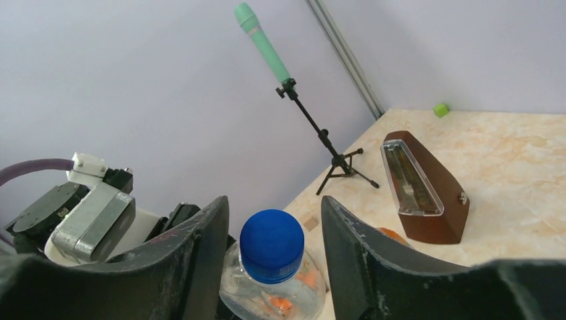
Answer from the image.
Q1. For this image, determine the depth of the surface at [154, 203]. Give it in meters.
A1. about 0.787 m

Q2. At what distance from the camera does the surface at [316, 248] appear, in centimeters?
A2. about 9.4 cm

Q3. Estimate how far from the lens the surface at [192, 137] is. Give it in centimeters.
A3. about 79.4 cm

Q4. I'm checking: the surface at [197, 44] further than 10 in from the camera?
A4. yes

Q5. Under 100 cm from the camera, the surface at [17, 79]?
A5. yes

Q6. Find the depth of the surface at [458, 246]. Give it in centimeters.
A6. about 46.8 cm

